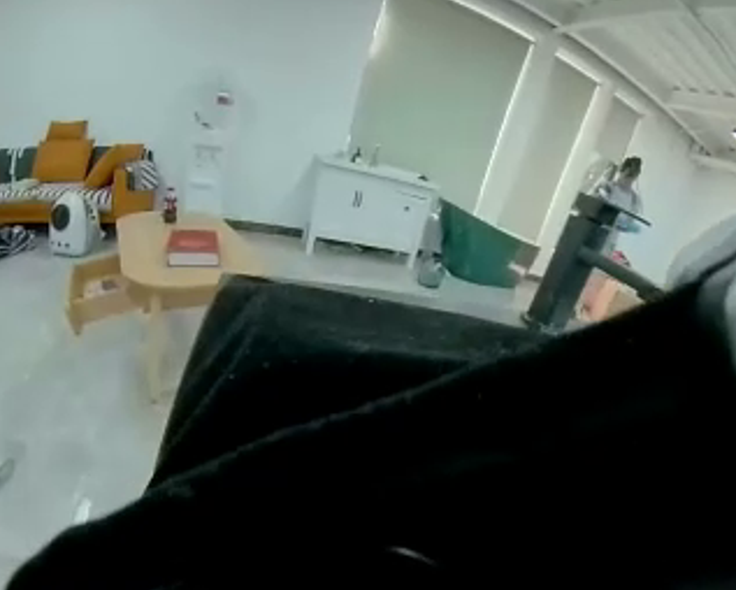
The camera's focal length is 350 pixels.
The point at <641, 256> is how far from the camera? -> 4489 mm.
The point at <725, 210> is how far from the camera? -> 3660 mm.
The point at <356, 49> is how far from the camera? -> 2909 mm.
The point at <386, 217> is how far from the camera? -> 3148 mm.
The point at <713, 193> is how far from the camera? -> 3851 mm.
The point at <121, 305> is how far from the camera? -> 1046 mm.
